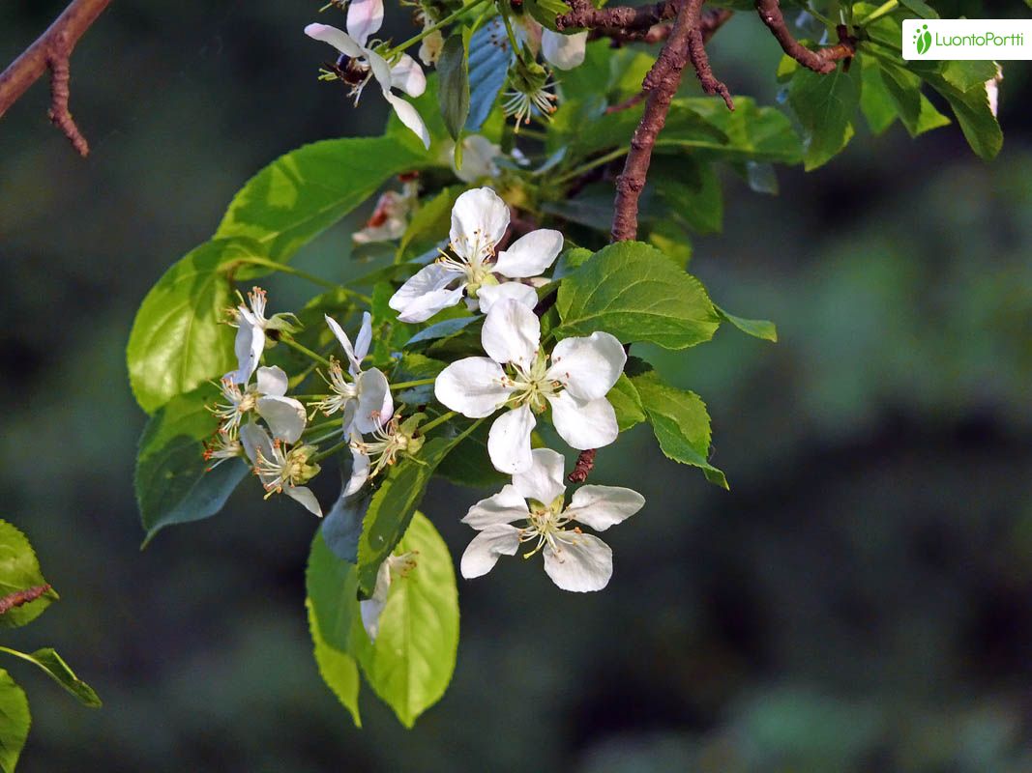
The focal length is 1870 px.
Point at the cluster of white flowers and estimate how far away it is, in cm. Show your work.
Location: (453, 387)
Endpoints: (236, 367), (618, 429)
Apparent size = √((618 - 236)² + (429 - 367)²) = 387 px
Real size ≈ 8.2 cm
Distance = focal length × real size / apparent size = 1870 × 8.2 / 387 = 39.6 cm
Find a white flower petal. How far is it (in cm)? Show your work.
Location: (472, 386)
Endpoints: (433, 386), (511, 388)
Apparent size = √((511 - 433)² + (388 - 386)²) = 78 px
Real size ≈ 1.6 cm
Distance = focal length × real size / apparent size = 1870 × 1.6 / 78 = 38.4 cm
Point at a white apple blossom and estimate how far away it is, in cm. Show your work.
Location: (535, 386)
Endpoints: (437, 377), (606, 391)
Apparent size = √((606 - 437)² + (391 - 377)²) = 170 px
Real size ≈ 3.4 cm
Distance = focal length × real size / apparent size = 1870 × 3.4 / 170 = 37.4 cm
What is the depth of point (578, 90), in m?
0.52
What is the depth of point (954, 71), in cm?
41.1
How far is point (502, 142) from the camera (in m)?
0.50
